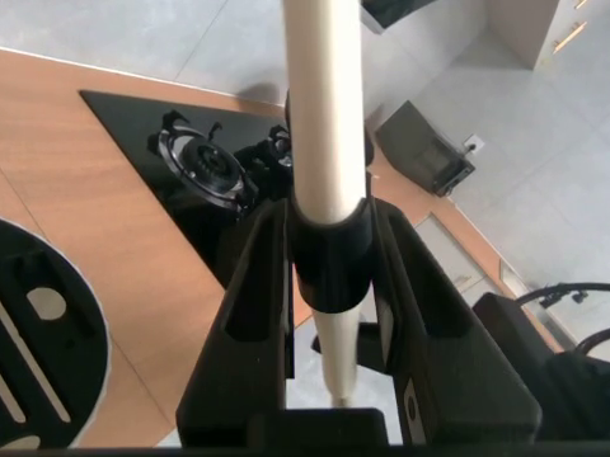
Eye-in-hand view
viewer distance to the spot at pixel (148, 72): 0.849 m
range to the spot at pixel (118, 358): 0.420 m
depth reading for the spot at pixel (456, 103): 1.715 m
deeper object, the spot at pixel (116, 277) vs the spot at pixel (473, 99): The spot at pixel (473, 99)
